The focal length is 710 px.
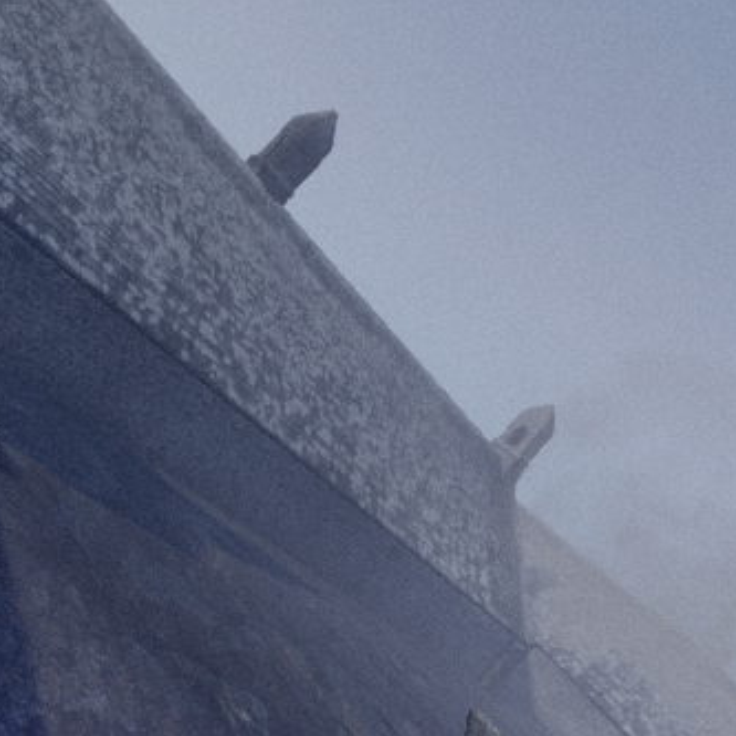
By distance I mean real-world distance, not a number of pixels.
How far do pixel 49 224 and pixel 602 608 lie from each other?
44.5m

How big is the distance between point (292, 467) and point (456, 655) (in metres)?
15.7

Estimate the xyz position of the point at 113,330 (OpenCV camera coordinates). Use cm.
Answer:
(-671, -102, 1795)

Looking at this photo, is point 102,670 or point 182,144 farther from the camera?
point 182,144

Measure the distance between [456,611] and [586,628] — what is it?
1823cm

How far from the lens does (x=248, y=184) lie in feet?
82.1

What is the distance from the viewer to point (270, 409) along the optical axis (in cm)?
2273

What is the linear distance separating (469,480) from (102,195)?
24205 millimetres

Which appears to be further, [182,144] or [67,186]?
[182,144]

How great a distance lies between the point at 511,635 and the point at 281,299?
21.2 metres

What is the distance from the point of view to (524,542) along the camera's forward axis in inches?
2141

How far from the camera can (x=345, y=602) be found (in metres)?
27.2

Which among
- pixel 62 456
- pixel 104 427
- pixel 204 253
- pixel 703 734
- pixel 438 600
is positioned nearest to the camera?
pixel 62 456

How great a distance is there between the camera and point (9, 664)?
8455 millimetres

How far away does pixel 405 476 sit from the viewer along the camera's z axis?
3031cm

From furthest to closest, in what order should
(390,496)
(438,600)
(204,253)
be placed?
(438,600)
(390,496)
(204,253)

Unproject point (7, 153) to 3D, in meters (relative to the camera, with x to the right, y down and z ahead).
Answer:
(-8.52, -5.06, 15.22)

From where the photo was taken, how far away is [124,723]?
9.57 metres

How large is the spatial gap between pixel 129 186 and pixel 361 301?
13.8 metres

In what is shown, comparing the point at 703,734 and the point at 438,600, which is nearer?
the point at 438,600

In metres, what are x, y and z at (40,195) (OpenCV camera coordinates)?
(-7.96, -4.19, 15.90)

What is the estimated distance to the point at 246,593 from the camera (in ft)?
59.8

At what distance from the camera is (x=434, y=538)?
31316mm
